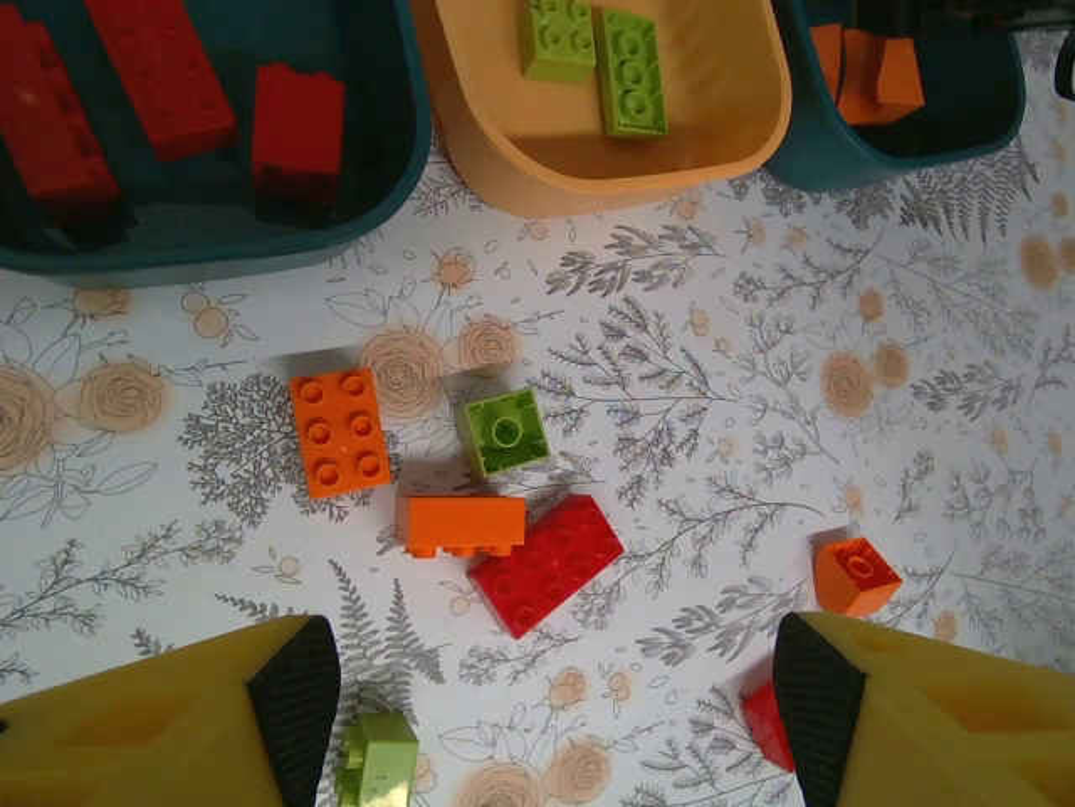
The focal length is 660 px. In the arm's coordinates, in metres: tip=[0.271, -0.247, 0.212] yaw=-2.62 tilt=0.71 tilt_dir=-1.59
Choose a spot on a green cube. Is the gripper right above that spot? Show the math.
Green cube: at (506, 432)
Spot straight below the gripper: (363, 552)
Error right in the picture ≈ 0.056 m
Error up in the picture ≈ 0.050 m
Picture right, in the arm's axes = (cos(yaw), sin(yaw)) = (cos(-2.62), sin(-2.62)) = (-0.867, -0.498)
Picture up, in the arm's axes = (-sin(yaw), cos(yaw)) = (0.498, -0.867)
Move = error right × picture right + error up × picture up = 0.056 × (-0.867, -0.498) + 0.050 × (0.498, -0.867) = (-0.024, -0.071) m
New position = tip + move = (0.271, -0.247) + (-0.024, -0.071) = (0.247, -0.318) m
Distance to move = √((-0.024)² + (-0.071)²) = 0.075 m
Lined up (within 0.02 m)? 0.075 ≥ 0.02, so no
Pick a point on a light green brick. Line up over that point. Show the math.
Light green brick: at (373, 759)
Spot straight below the gripper: (363, 552)
Error right in the picture ≈ 0.000 m
Error up in the picture ≈ -0.073 m
Picture right, in the arm's axes = (cos(yaw), sin(yaw)) = (cos(-2.62), sin(-2.62)) = (-0.867, -0.498)
Picture up, in the arm's axes = (-sin(yaw), cos(yaw)) = (0.498, -0.867)
Move = error right × picture right + error up × picture up = 0.000 × (-0.867, -0.498) + (-0.073) × (0.498, -0.867) = (-0.036, 0.063) m
New position = tip + move = (0.271, -0.247) + (-0.036, 0.063) = (0.235, -0.184) m
Distance to move = √((-0.036)² + 0.063²) = 0.073 m
Lined up before moving (within 0.02 m)? 0.073 ≥ 0.02, so no
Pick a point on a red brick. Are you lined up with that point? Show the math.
Red brick: at (543, 565)
Spot straight below the gripper: (363, 552)
Error right in the picture ≈ 0.072 m
Error up in the picture ≈ -0.008 m
Picture right, in the arm's axes = (cos(yaw), sin(yaw)) = (cos(-2.62), sin(-2.62)) = (-0.867, -0.498)
Picture up, in the arm's axes = (-sin(yaw), cos(yaw)) = (0.498, -0.867)
Move = error right × picture right + error up × picture up = 0.072 × (-0.867, -0.498) + (-0.008) × (0.498, -0.867) = (-0.066, -0.029) m
New position = tip + move = (0.271, -0.247) + (-0.066, -0.029) = (0.205, -0.276) m
Distance to move = √((-0.066)² + (-0.029)²) = 0.072 m
Lined up (within 0.02 m)? 0.072 ≥ 0.02, so no
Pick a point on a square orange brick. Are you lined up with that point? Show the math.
Square orange brick: at (341, 432)
Spot straight below the gripper: (363, 552)
Error right in the picture ≈ -0.013 m
Error up in the picture ≈ 0.048 m
Picture right, in the arm's axes = (cos(yaw), sin(yaw)) = (cos(-2.62), sin(-2.62)) = (-0.867, -0.498)
Picture up, in the arm's axes = (-sin(yaw), cos(yaw)) = (0.498, -0.867)
Move = error right × picture right + error up × picture up = -0.013 × (-0.867, -0.498) + 0.048 × (0.498, -0.867) = (0.035, -0.035) m
New position = tip + move = (0.271, -0.247) + (0.035, -0.035) = (0.306, -0.282) m
Distance to move = √(0.035² + (-0.035)²) = 0.049 m
Lined up (within 0.02 m)? 0.049 ≥ 0.02, so no
